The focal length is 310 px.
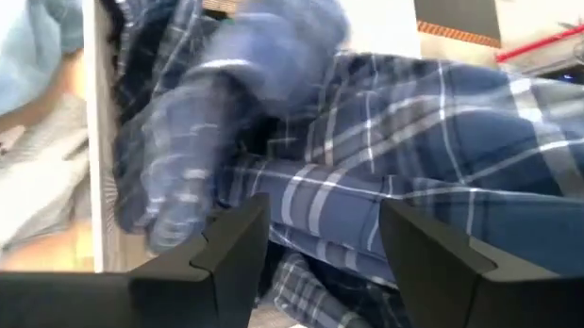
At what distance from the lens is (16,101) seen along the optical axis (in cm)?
25.9

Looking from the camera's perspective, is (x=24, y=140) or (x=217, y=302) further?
(x=24, y=140)

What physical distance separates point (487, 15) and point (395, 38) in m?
2.49

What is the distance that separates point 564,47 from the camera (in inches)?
84.91

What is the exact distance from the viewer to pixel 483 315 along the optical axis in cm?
5.7

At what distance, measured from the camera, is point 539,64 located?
229.5cm

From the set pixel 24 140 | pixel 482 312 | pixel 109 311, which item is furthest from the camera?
pixel 24 140

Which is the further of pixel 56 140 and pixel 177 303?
pixel 56 140

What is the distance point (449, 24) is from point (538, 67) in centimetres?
93.0

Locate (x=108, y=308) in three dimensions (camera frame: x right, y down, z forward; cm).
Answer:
(-2.2, 1.7, 3.6)

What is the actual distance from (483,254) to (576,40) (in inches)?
115.71

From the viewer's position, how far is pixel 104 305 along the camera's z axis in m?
0.04

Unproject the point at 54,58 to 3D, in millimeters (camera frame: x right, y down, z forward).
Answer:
(-233, -103, 297)

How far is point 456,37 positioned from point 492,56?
487mm

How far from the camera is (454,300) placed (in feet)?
0.22

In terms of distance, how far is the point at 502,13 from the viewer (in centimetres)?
232.0

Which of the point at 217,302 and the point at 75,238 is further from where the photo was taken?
the point at 75,238

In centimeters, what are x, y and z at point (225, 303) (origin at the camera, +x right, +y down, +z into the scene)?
(-1.5, 3.1, 6.8)

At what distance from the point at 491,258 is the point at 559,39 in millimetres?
2970

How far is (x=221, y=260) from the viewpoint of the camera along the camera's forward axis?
2.49 inches

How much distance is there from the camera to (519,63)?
2385mm

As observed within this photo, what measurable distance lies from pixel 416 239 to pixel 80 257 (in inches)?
14.67

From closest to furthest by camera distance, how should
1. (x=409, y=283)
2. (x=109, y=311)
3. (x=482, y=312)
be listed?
(x=109, y=311), (x=482, y=312), (x=409, y=283)
